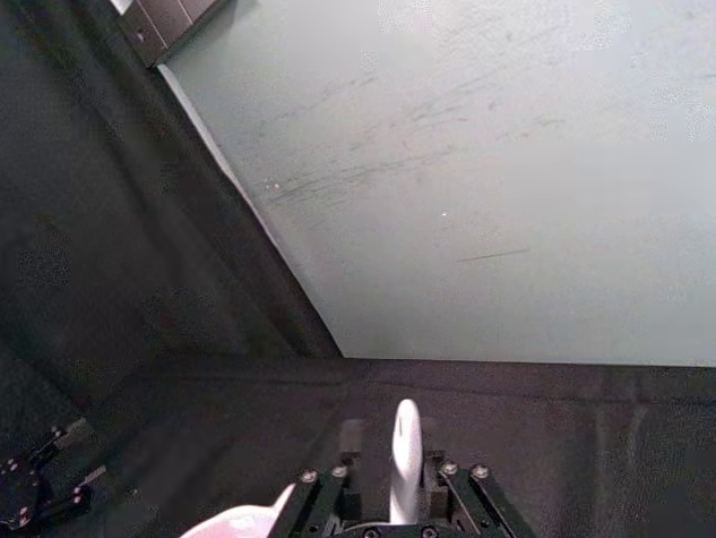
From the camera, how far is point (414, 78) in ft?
2.037

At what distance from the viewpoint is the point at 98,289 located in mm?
807

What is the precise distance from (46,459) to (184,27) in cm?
62.8

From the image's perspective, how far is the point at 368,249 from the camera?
86.2 cm

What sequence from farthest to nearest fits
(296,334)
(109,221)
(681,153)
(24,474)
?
(296,334), (109,221), (681,153), (24,474)

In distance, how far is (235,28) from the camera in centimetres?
70.2

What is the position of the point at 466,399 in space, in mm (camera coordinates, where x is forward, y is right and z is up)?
(419, 103, -123)

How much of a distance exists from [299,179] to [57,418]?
601mm

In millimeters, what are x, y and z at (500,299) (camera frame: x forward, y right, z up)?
(781, 251, -54)

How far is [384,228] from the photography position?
0.810 metres

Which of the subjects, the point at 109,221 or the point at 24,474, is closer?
the point at 24,474

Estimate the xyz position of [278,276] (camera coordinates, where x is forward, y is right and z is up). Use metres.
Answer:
(0.962, -0.170, -0.017)

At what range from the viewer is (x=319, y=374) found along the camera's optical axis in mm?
563

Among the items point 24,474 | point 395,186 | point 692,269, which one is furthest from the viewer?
point 395,186

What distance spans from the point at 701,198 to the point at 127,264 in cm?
90.5

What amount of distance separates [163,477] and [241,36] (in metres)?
0.647

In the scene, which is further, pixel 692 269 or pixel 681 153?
pixel 692 269

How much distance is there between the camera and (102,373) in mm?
820

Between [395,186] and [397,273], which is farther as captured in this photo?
[397,273]

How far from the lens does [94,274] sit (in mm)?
799

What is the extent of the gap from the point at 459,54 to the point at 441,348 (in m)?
0.566

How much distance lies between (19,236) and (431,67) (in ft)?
2.311

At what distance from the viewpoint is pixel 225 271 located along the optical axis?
0.934m
